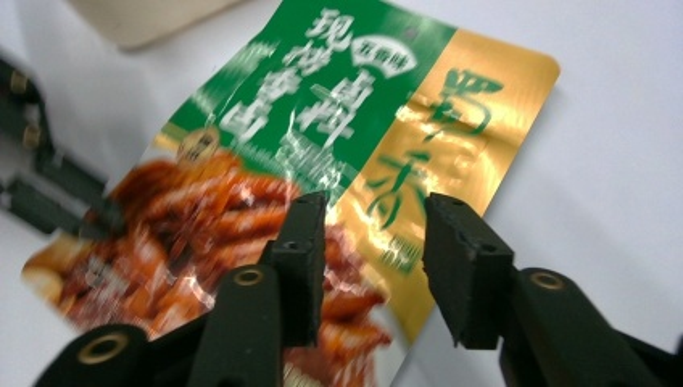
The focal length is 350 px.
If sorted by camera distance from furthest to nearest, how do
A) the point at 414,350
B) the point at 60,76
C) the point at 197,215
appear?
the point at 60,76
the point at 197,215
the point at 414,350

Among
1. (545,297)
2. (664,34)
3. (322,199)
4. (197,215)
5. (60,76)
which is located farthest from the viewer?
(60,76)

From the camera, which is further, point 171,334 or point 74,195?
point 74,195

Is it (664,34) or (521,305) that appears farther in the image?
(664,34)

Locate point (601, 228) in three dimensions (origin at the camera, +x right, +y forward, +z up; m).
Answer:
(0.117, 0.154, -0.015)

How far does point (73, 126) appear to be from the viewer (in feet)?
0.692

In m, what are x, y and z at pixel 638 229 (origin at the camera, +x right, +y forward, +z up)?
(0.132, 0.153, -0.016)

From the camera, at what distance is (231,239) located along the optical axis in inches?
6.14

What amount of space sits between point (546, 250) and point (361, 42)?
0.146 metres

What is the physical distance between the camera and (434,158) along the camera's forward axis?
0.169 m

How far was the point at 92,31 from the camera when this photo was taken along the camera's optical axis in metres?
0.248

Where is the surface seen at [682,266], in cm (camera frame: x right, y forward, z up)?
(14.2, 14.4, -3.0)

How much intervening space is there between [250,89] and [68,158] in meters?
0.092

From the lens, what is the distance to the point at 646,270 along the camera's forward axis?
0.476 ft

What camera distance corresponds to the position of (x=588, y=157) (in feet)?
0.559

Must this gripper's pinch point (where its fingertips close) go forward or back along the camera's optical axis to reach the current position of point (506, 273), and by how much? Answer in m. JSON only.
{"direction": "back", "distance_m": 0.041}

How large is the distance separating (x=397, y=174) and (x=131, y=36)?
18.9 cm

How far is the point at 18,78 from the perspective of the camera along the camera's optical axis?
14.6 cm

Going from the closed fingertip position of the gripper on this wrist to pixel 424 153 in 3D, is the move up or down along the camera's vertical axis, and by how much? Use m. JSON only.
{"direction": "up", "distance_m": 0.028}

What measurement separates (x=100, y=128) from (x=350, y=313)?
0.184 m

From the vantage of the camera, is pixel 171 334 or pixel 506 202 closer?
pixel 171 334

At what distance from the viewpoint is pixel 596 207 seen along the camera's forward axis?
159 millimetres

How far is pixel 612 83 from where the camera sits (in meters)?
0.188

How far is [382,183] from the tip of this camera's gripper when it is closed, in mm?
58

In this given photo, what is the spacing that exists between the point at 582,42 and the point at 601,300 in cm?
15.0

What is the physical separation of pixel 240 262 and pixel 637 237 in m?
0.173

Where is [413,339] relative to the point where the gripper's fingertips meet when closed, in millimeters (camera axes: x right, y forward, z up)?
(20, 28, -50)
